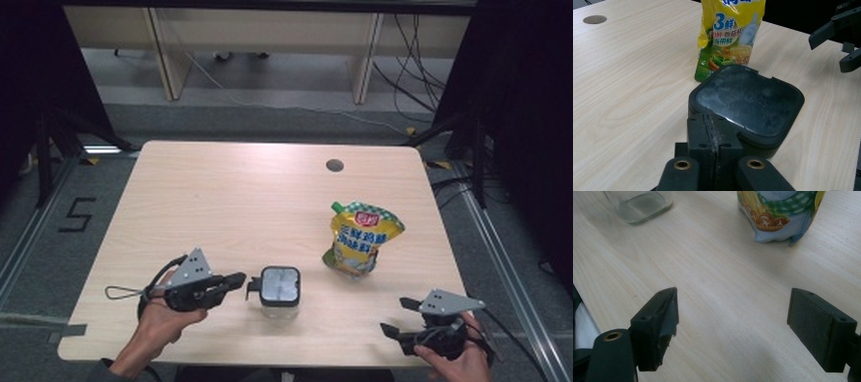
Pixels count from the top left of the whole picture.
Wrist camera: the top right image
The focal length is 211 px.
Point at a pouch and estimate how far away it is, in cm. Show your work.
Position in the image: (731, 33)
Edge pixels: (697, 38), (752, 42)
Size in the image = √((752 - 697)² + (42 - 38)²) = 55 px
Physical size ≈ 7.5 cm
Distance = focal length · physical size / size in the image = 211 · 7.5 / 55 = 28.8 cm
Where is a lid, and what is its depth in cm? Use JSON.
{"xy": [747, 103], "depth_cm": 14.9}
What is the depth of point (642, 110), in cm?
26.5
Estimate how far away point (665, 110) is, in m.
0.267
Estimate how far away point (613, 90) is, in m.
0.289
